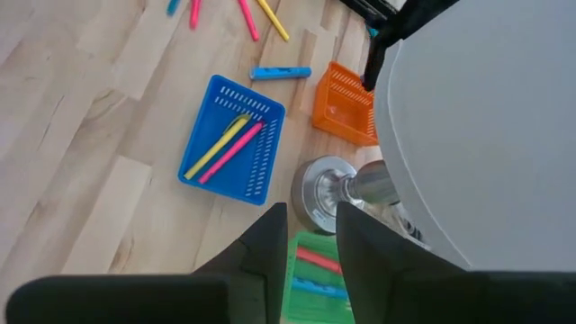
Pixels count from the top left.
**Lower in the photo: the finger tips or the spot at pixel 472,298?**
the spot at pixel 472,298

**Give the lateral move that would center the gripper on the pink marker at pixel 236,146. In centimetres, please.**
left: 8.2

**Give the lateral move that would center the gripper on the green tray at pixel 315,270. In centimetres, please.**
right: 3.6

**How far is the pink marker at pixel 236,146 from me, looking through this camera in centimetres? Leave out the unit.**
42.5

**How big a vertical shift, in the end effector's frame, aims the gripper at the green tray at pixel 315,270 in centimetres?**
down: 25.8

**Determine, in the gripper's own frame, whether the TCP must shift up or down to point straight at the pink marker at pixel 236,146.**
down

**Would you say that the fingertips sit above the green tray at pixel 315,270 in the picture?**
yes

